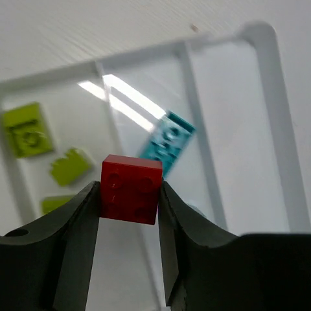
Could you estimate how far the cyan lego at (x=169, y=142) is from the camera?
(A) 5.8 inches
(B) 9.6 inches
(B) 9.6 inches

Which sits closer to the camera, the surface at (x=133, y=21) or the small red square lego at (x=130, y=189), in this frame?
(A) the surface at (x=133, y=21)
(B) the small red square lego at (x=130, y=189)
(B) the small red square lego at (x=130, y=189)

Is the surface at (x=92, y=27) further back in the scene than the surface at (x=66, y=284)?
(A) No
(B) Yes
(B) Yes

Could you work out the distance between the cyan lego at (x=169, y=142) and the small red square lego at (x=130, y=189)?
(A) 3.0 inches
(B) 4.7 inches
(B) 4.7 inches

The surface at (x=247, y=192) is how far from the camera?
(A) 11.0 inches
(B) 72.4 inches
(C) 38.6 inches
(D) 20.6 inches
(A) 11.0 inches

The surface at (x=229, y=108) or the surface at (x=181, y=283): which one is farther away from the camera?
(A) the surface at (x=229, y=108)
(B) the surface at (x=181, y=283)
(A) the surface at (x=229, y=108)

What's the straight distance from the surface at (x=212, y=111) over to the surface at (x=66, y=284)?
(A) 6.0 inches
(B) 8.9 inches
(C) 4.1 inches
(D) 2.7 inches
(B) 8.9 inches

distance from camera to the surface at (x=212, y=111)?
(A) 2.9 inches
(B) 4.5 inches
(C) 6.9 inches
(D) 10.5 inches
(D) 10.5 inches

